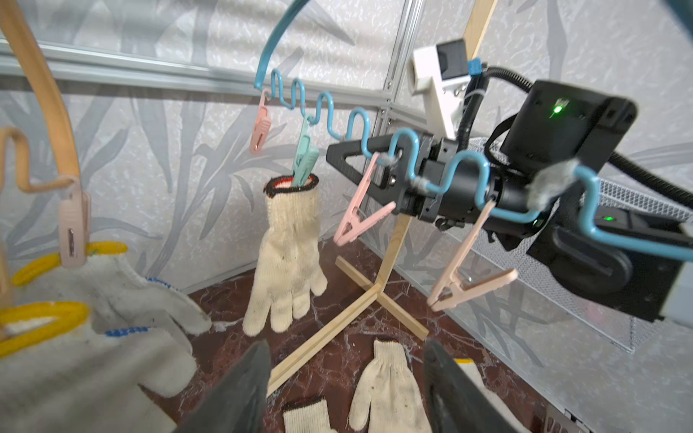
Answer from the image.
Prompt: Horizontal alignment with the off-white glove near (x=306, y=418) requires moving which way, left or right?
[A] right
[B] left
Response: [B] left

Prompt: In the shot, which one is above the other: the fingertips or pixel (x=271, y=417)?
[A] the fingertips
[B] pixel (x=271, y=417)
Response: [A] the fingertips

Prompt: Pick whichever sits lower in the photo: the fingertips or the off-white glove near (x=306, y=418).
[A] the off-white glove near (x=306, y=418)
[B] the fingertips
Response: [A] the off-white glove near (x=306, y=418)

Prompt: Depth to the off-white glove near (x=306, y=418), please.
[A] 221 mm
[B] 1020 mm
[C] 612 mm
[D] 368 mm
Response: [D] 368 mm

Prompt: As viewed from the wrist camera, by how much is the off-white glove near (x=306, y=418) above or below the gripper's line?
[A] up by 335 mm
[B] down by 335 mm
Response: [B] down by 335 mm

